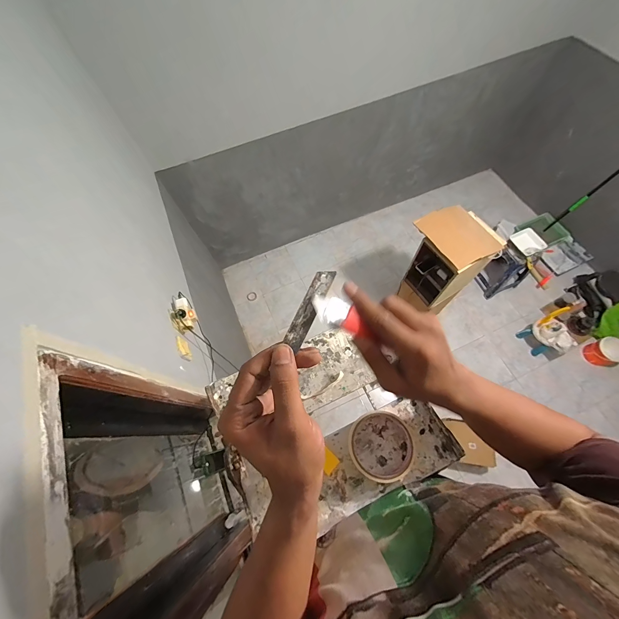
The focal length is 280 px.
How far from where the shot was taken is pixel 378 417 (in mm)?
414

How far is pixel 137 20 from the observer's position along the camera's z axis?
3.842ft

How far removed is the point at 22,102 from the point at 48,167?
6.59 inches

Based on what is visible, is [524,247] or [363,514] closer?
[363,514]

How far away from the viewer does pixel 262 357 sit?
0.240 m

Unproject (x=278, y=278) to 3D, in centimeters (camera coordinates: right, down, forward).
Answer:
(-29.2, -29.6, 269.8)

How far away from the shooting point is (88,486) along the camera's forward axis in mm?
941

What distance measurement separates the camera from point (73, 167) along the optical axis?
30.08 inches

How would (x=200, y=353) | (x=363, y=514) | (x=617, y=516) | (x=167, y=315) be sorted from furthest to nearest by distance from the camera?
1. (x=200, y=353)
2. (x=167, y=315)
3. (x=363, y=514)
4. (x=617, y=516)

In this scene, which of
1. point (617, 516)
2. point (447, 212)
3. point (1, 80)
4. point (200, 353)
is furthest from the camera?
point (447, 212)

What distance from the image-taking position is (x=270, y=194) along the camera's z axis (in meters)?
2.191

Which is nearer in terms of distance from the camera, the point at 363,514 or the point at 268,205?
the point at 363,514

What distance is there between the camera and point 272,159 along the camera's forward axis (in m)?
1.985

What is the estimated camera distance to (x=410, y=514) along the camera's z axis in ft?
1.006

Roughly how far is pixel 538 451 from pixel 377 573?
26.3 cm

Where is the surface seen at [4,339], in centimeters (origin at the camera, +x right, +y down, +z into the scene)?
(-41.0, 4.0, 37.9)

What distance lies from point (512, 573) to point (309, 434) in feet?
0.551

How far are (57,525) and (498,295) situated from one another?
278.8 cm

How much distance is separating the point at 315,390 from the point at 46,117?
3.207 feet

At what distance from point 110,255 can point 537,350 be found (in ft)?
8.808

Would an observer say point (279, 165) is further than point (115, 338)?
Yes

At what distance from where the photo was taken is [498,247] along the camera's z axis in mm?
1518

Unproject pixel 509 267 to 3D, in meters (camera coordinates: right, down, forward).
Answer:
(1.536, -0.326, 2.167)
